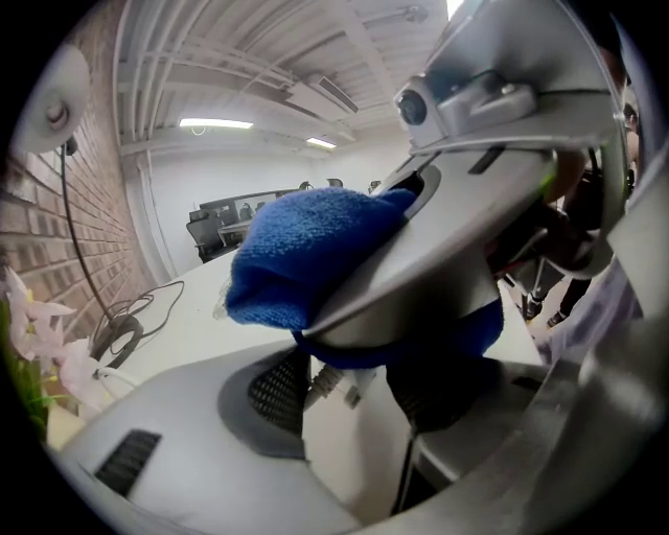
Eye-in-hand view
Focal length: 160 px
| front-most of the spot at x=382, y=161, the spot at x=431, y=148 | the spot at x=431, y=148 |
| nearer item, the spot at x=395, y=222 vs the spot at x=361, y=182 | the spot at x=395, y=222 |
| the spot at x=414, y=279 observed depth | 4.5 cm |
